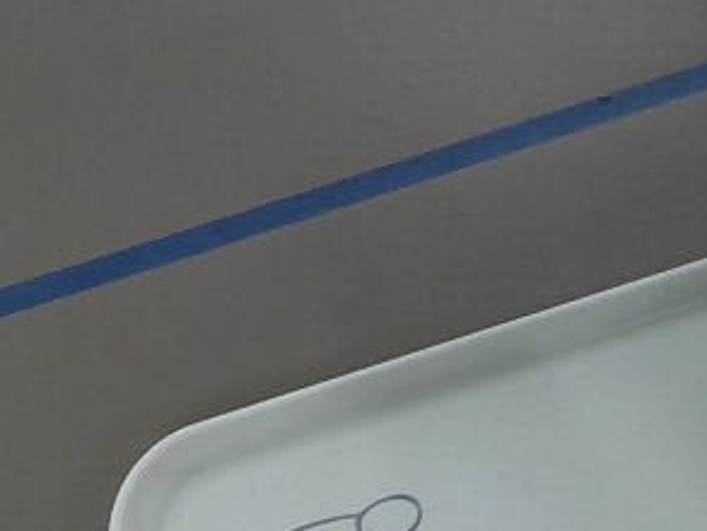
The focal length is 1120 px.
### Is distance camera to point 51,244 smaller than 0.1 m? (Y/N)
N

### Determine whether point 254,430 is positioned farther from the camera than point 339,51. (Y/N)
N

### Estimate depth: point 488,317. Answer in meters.
0.361 m

### 0.2 m — is point 160,433 closer than that to the camera? (Y/N)
N

### Let me know the depth of point 20,141. Answer in meters.
0.376 m

### Depth to point 90,517, please. Answer in meters.
0.321 m

### Compute the norm of the vector from point 90,517 to point 51,244. Answer in meters.
0.092 m

